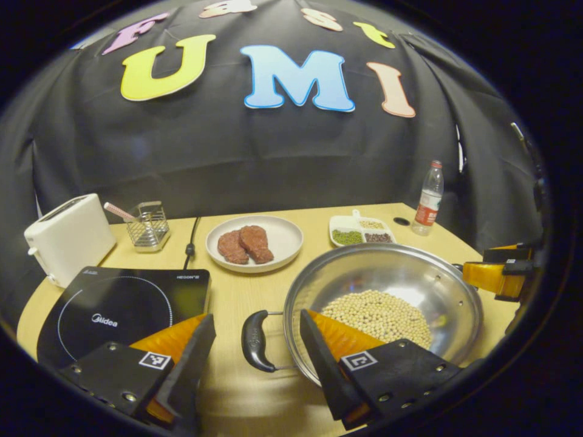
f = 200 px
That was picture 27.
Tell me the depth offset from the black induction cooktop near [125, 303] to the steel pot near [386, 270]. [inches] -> About 4.6in further away.
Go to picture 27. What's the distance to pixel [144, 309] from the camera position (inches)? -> About 6.7in from the camera.
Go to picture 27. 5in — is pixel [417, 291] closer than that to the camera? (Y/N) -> N
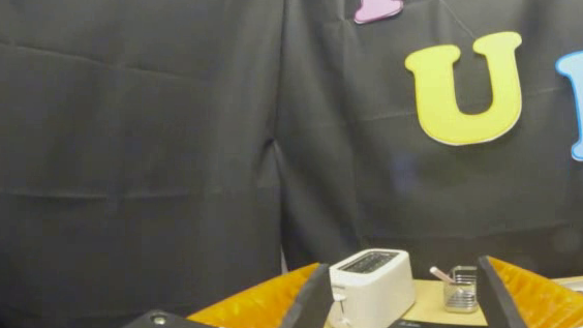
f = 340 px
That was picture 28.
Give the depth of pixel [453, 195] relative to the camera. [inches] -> Around 32.4in.
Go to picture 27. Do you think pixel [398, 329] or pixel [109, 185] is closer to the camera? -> Pixel [398, 329] sits closer.
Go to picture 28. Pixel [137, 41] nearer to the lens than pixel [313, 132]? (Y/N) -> Y
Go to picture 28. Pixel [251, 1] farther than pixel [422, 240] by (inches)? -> Depth difference is 12.7in.
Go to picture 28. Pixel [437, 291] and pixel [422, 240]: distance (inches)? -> Best guess: 7.3in.
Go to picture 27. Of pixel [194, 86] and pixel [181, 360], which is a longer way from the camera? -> Pixel [194, 86], it's more distant.
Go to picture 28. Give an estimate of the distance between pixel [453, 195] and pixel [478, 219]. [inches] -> Looks like 4.0in.
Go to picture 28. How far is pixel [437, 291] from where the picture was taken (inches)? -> Maybe 30.4in.
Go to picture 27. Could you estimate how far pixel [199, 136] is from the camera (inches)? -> The depth is 18.3in.
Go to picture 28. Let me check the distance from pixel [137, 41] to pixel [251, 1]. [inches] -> Just about 21.4in.
